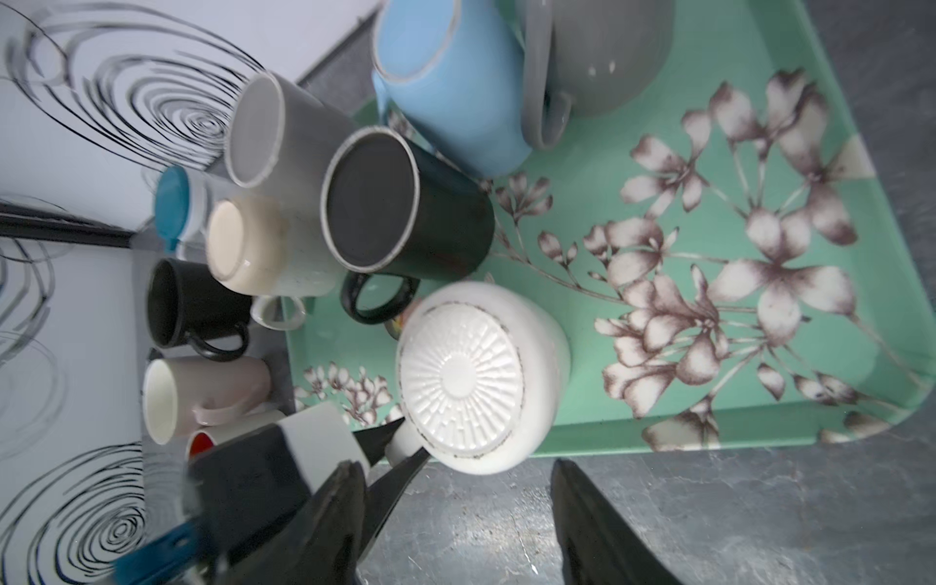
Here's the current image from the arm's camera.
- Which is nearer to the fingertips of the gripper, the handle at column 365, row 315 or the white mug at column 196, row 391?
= handle
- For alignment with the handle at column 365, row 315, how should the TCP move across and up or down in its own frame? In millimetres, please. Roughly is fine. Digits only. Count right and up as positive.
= (-65, -36)
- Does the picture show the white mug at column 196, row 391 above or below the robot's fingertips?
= above
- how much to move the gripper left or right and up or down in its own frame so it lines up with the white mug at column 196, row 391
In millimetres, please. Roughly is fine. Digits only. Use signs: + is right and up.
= (-263, -148)
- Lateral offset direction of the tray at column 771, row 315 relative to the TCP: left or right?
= right
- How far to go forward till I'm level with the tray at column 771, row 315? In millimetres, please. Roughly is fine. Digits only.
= 85
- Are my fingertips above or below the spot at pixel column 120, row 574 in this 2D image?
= above
